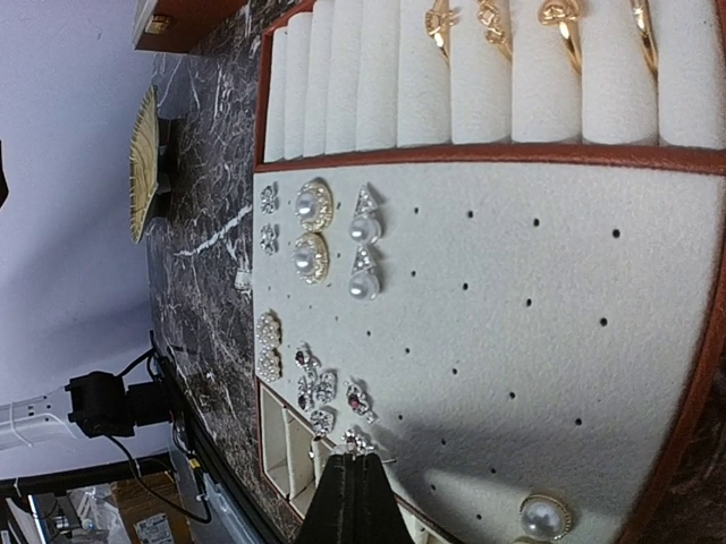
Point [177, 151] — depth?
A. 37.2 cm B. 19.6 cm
A
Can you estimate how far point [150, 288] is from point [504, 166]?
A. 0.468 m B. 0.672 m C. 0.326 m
B
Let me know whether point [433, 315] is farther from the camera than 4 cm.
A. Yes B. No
A
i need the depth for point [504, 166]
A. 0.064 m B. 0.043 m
A
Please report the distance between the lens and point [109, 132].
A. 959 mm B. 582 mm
B
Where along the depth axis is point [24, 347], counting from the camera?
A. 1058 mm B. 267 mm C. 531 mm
C
